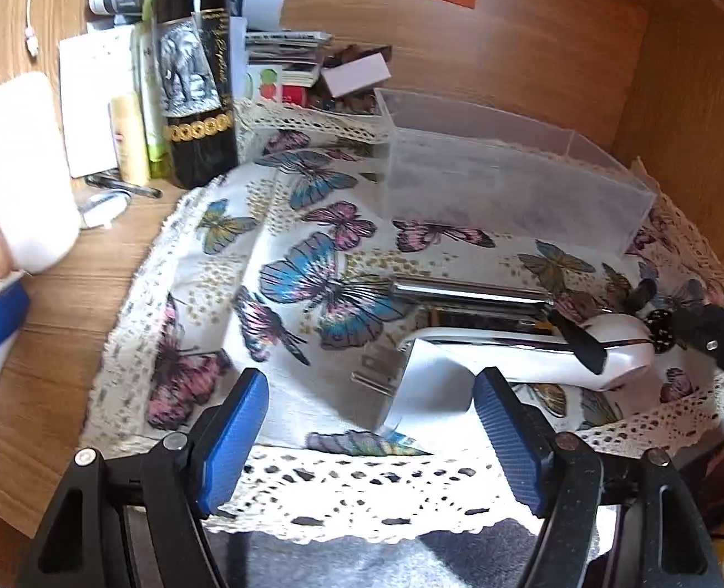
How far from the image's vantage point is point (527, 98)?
1.332 feet

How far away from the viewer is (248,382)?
0.321 feet

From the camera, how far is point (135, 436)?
0.377ft

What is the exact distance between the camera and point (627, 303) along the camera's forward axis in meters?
0.204

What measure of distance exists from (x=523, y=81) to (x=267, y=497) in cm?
54.9

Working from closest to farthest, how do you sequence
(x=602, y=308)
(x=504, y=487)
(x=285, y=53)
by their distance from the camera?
(x=504, y=487), (x=602, y=308), (x=285, y=53)

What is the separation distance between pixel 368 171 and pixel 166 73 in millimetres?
210

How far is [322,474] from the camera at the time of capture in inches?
4.50

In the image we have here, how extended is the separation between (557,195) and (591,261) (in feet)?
0.230

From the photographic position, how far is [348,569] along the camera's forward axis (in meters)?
0.089

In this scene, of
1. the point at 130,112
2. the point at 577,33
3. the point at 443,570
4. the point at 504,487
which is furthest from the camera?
the point at 577,33

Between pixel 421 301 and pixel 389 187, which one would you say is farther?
pixel 389 187

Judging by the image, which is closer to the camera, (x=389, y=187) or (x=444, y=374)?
(x=444, y=374)

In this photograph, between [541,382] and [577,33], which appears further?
[577,33]

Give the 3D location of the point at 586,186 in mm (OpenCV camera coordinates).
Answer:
(180, -86, 221)

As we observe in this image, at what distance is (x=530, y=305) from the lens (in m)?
0.188

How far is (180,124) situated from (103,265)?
13.1cm

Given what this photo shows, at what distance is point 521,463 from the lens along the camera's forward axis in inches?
2.66

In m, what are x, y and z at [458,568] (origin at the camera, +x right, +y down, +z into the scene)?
(0.034, 0.101, 0.091)

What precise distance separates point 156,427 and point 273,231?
0.498 ft

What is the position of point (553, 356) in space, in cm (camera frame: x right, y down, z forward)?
(8.6, 2.9, 13.4)

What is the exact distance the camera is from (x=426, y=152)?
0.211m

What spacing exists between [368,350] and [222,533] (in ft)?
0.353
